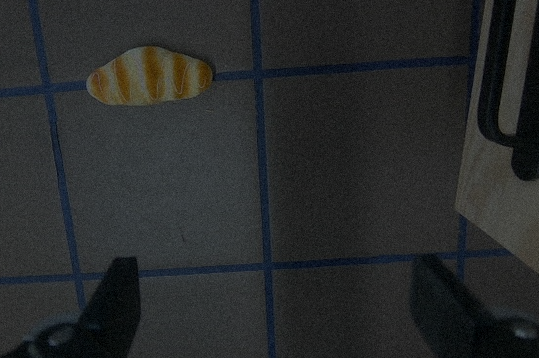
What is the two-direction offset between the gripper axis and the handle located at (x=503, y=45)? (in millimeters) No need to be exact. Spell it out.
one hundred forty-six millimetres to the right and seventy-eight millimetres up
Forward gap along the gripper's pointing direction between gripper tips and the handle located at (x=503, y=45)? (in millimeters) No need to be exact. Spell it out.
one hundred forty-two millimetres
